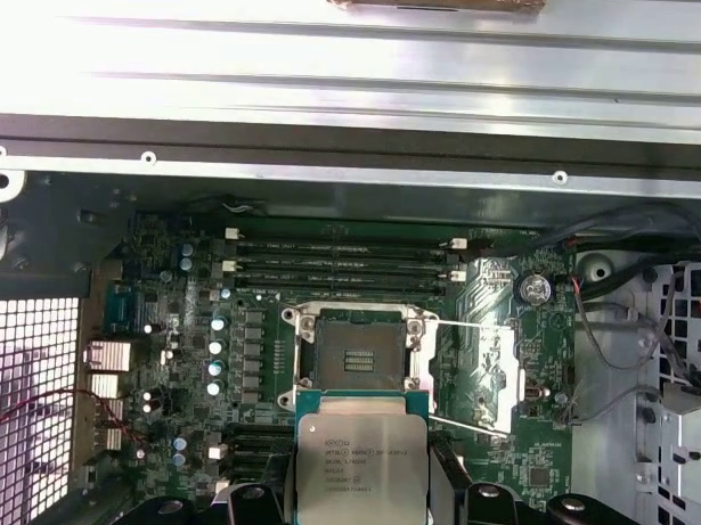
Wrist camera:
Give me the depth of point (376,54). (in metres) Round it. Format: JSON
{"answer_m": 0.32}
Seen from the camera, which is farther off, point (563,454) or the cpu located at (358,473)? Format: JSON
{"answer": "point (563,454)"}
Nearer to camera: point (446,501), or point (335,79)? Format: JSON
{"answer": "point (446,501)"}
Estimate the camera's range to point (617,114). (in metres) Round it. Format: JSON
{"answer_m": 0.33}
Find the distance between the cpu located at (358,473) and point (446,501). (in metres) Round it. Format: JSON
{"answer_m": 0.03}
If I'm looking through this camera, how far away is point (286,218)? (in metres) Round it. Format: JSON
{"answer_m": 0.30}
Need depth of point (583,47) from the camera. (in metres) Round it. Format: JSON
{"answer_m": 0.33}
